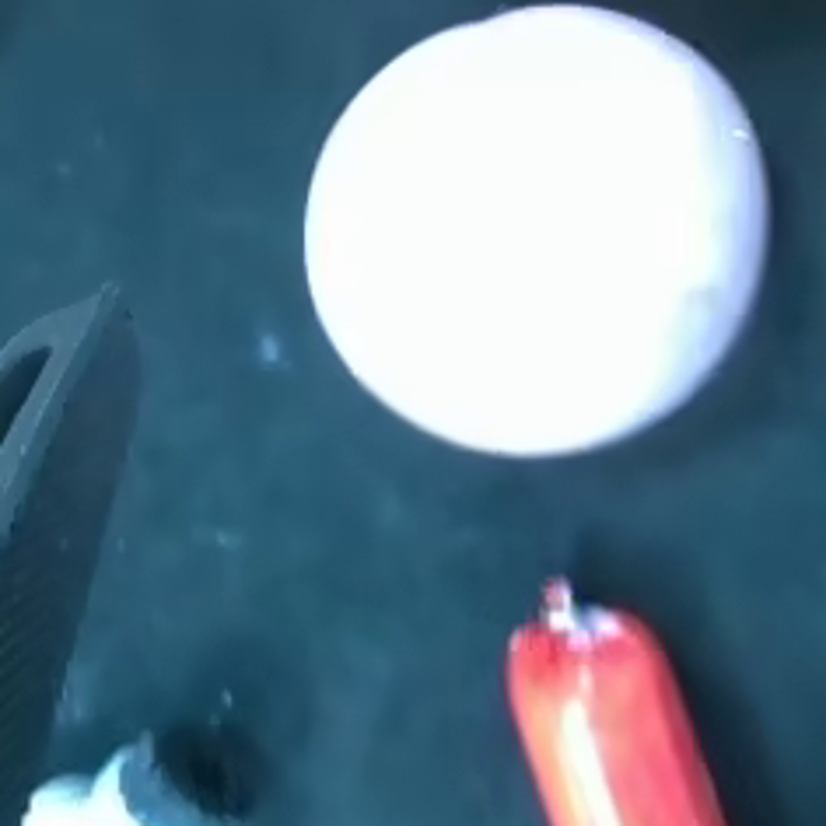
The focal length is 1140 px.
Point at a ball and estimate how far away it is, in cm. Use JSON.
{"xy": [540, 229], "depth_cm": 14.7}
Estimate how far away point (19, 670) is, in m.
0.102
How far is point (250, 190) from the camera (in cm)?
19.8
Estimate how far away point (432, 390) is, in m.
0.163
